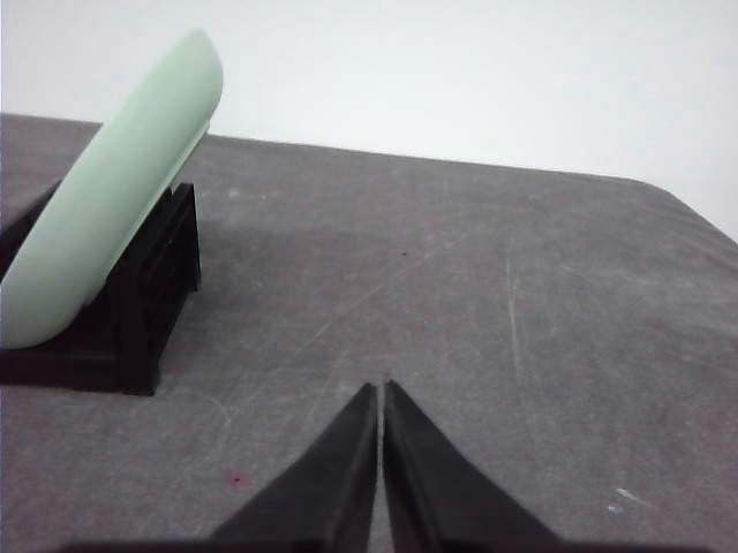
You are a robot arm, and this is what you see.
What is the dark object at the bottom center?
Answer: It is the dark, pointed pair of gripper fingers.
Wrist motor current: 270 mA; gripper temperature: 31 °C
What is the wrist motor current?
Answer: The wrist motor current is 270 mA.
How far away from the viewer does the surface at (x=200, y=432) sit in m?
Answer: Around 0.269 m.
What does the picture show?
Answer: The picture shows a pale green plate standing in a black rack on a dark grey surface, with a gripper at the bottom.
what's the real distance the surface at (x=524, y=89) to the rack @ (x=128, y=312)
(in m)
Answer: Around 0.575 m.
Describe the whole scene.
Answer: A pale green plate leans in a black rack at the left side of a dark, scuffed surface. Most of the surface is empty, with a few light scratches and a small reddish mark. A plain white background is visible at the top, and dark gripper fingers reach in from the bottom edge.
